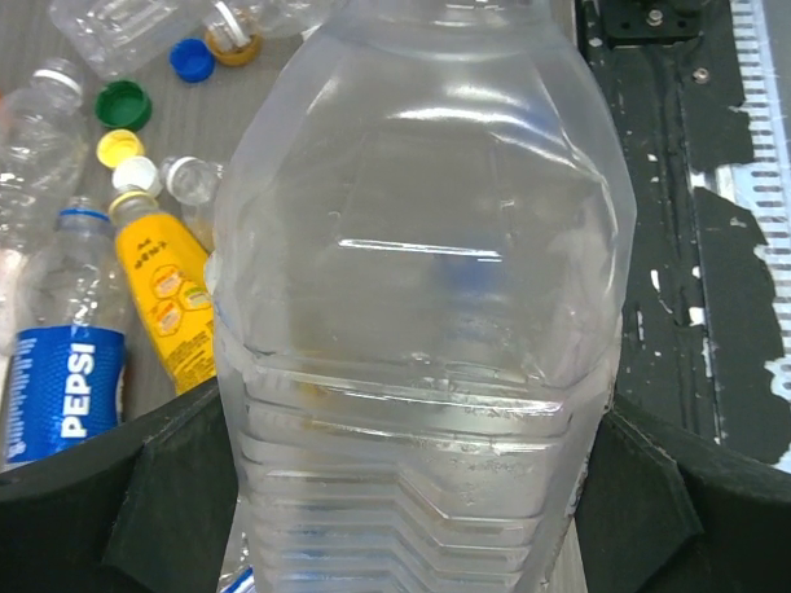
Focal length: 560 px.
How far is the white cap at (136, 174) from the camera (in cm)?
39.8
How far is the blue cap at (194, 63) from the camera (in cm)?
43.6
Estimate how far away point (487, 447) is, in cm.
9.9
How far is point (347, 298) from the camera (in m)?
0.09
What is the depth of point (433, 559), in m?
0.12
